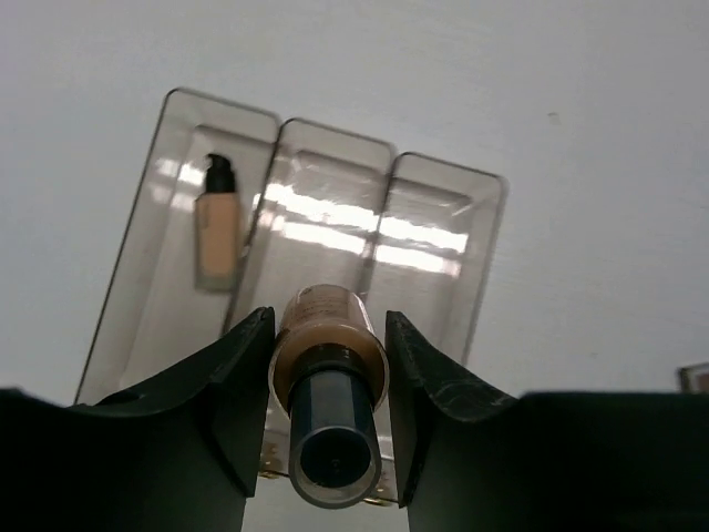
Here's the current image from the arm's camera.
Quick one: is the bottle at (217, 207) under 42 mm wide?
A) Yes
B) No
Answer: A
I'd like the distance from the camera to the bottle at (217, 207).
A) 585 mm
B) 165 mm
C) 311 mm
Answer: C
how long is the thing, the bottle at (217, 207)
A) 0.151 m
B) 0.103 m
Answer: B
